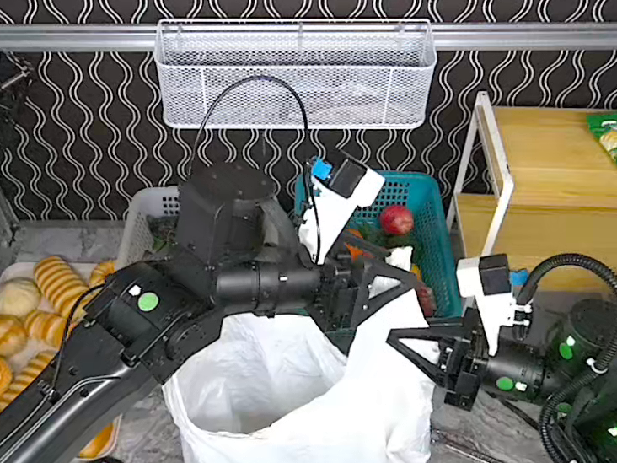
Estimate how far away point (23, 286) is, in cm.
108.0
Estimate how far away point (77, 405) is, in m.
0.436
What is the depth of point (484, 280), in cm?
59.3
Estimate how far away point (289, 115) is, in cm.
92.3
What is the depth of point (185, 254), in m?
0.488
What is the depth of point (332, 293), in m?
0.523
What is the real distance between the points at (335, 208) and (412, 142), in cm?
67.0
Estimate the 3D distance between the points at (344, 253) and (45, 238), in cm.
84.2
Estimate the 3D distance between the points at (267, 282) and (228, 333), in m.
0.254
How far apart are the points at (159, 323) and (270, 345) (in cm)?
35.3
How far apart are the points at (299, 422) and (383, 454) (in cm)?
12.4
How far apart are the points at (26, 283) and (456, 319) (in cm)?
76.7
